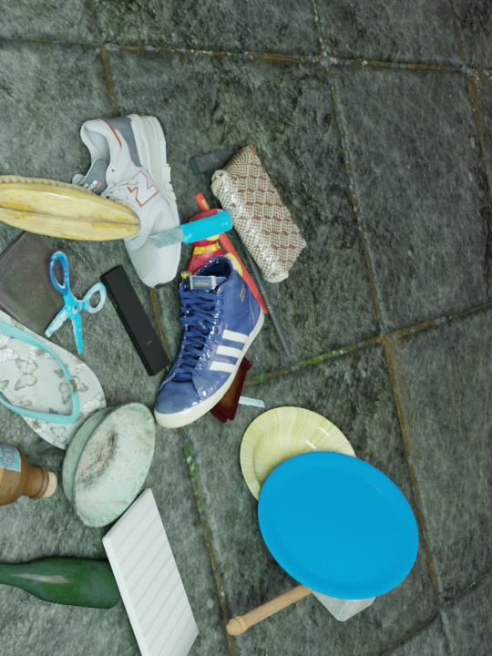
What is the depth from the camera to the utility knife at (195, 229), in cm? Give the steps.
Edges: (155, 246), (231, 217)
Real span parallel to the image plane ≈ 10.4 cm
Span in the image = √((231 − 155)² + (246 − 217)²) = 81 px
Focal length ≈ 840 px
Distance = focal length × real span ÷ span in the image = 840 × 10.4 ÷ 81 = 107.9 cm
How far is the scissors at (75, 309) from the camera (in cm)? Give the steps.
Edges: (56, 251), (79, 354)
Real span parallel to the image plane ≈ 12.8 cm
Span in the image = √((79 − 56)² + (354 − 251)²) = 106 px
Distance = focal length × real span ÷ span in the image = 840 × 12.8 ÷ 106 = 101.4 cm
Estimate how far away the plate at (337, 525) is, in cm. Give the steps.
Edges: (258, 526), (418, 526)
Real span parallel to the image plane ≈ 21.9 cm
Span in the image = 418 − 258 = 160 px
Distance = focal length × real span ÷ span in the image = 840 × 21.9 ÷ 160 = 115.0 cm
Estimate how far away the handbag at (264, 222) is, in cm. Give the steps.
Edges: (227, 162), (288, 274)
Real span parallel to the image plane ≈ 18.7 cm
Span in the image = √((288 − 227)² + (274 − 162)²) = 128 px
Distance = focal length × real span ÷ span in the image = 840 × 18.7 ÷ 128 = 122.7 cm
